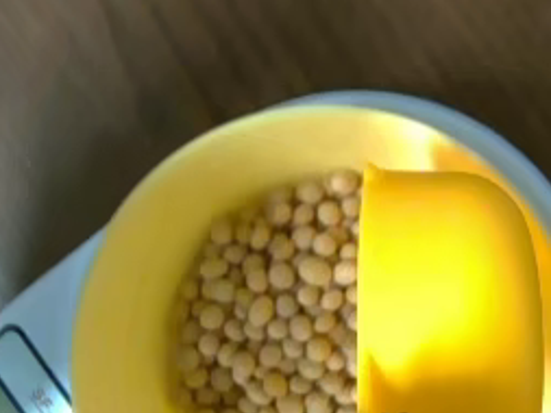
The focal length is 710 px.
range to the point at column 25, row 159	10.6in.
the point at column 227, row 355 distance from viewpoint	7.7in.
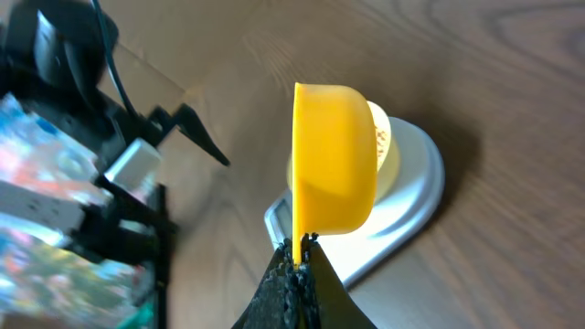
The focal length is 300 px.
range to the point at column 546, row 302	8.1in.
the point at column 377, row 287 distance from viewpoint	11.3in.
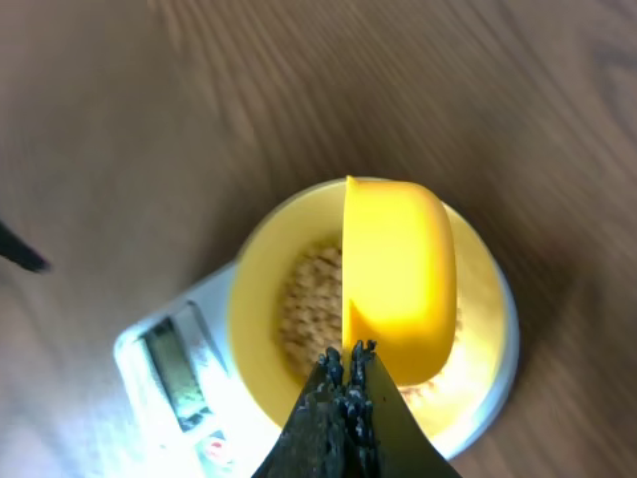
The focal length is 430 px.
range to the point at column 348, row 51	13.0in.
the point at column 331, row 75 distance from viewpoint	12.9in.
